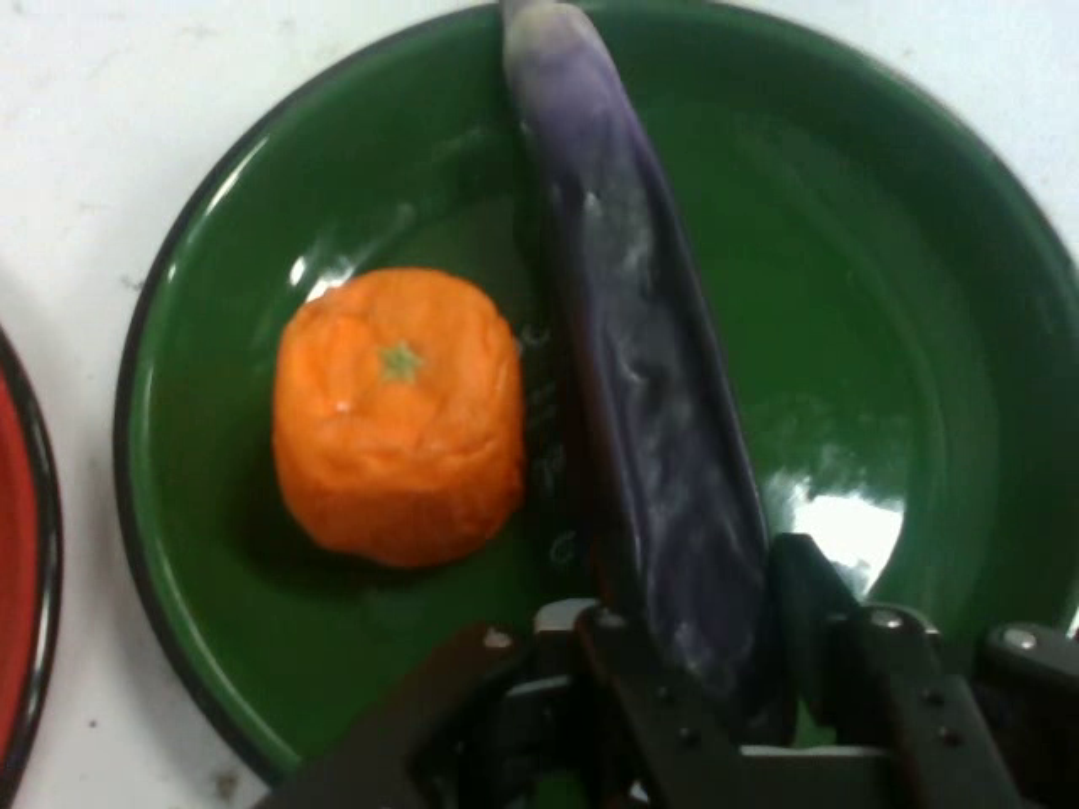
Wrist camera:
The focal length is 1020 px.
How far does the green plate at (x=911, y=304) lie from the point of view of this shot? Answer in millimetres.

259 mm

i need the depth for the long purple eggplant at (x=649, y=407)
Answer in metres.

0.181 m

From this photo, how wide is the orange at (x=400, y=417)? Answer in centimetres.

5.1 cm

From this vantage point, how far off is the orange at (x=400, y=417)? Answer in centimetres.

19.8 cm

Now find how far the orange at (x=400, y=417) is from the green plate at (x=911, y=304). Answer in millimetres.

138 mm

